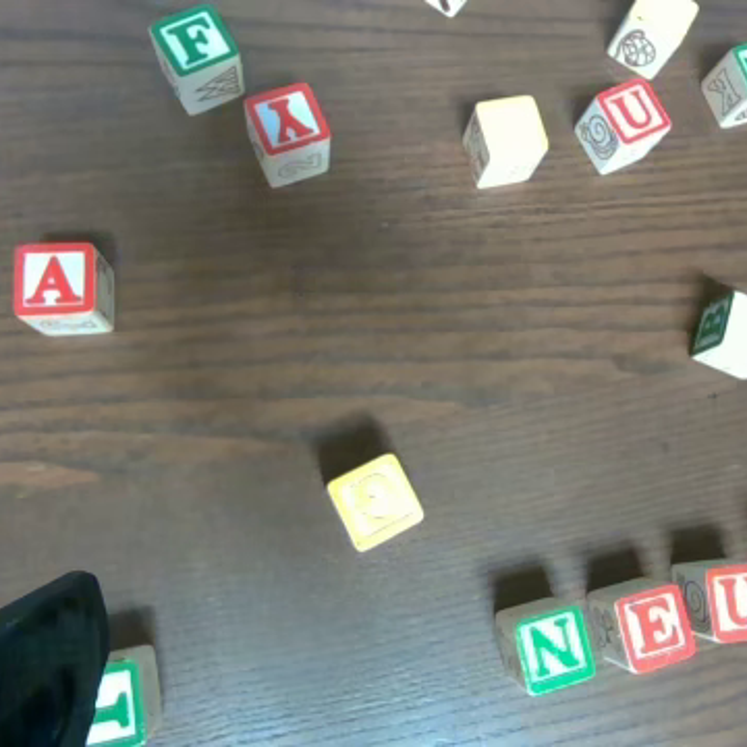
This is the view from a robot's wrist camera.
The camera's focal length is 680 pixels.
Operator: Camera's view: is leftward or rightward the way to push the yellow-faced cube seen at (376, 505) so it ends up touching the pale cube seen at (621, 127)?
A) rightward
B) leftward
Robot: A)
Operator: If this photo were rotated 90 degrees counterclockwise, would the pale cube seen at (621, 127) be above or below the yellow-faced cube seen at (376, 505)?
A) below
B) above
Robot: B)
